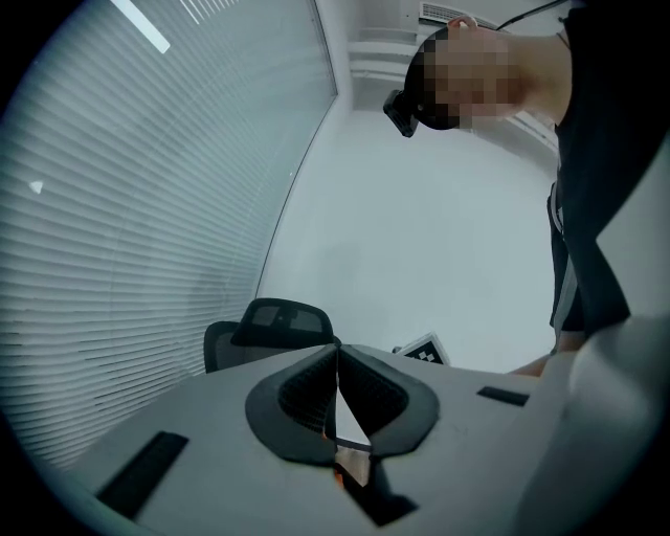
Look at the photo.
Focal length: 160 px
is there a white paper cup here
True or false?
false
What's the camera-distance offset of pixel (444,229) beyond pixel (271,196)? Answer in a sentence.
Pixel (444,229) is more remote from the camera than pixel (271,196) by 0.217 m.
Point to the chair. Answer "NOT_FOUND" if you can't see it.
(270,319)
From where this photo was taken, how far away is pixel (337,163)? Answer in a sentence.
From where the picture was taken, pixel (337,163) is about 1.056 m away.
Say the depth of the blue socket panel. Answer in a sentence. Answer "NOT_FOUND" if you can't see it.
NOT_FOUND
